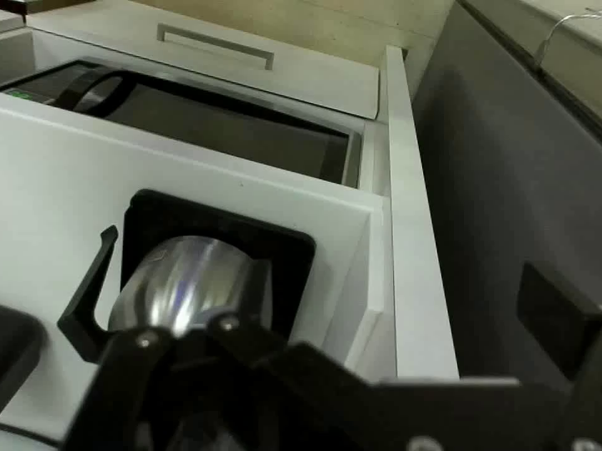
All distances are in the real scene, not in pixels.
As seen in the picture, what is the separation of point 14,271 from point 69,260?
91mm

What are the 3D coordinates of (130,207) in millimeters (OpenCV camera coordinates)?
(-192, -21, 523)

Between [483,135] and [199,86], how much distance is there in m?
0.52

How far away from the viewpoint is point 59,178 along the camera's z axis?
538mm

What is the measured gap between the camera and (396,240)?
405 mm

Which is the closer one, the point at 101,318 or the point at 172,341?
the point at 172,341

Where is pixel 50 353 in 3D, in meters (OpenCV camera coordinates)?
(-0.379, 0.194, 0.701)

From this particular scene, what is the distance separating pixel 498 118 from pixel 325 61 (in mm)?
607

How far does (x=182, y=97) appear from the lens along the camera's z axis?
0.82 meters

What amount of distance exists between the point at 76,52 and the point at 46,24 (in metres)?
0.09

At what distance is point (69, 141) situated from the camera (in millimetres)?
511

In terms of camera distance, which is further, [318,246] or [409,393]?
[318,246]

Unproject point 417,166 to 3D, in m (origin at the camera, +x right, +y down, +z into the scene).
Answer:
(0.143, -0.073, 0.562)

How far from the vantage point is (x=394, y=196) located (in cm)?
47.9

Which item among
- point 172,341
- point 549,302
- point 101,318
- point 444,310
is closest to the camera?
point 172,341

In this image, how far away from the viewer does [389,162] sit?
0.56m

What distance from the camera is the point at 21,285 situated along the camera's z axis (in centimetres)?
63.7

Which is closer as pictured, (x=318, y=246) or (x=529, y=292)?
(x=529, y=292)

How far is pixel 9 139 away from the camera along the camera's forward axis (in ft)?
1.72

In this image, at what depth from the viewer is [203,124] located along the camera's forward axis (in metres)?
0.74

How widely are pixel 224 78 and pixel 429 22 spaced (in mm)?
717

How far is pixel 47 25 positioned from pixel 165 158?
60.2 centimetres

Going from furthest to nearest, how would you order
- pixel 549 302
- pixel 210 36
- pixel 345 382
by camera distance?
pixel 210 36, pixel 549 302, pixel 345 382
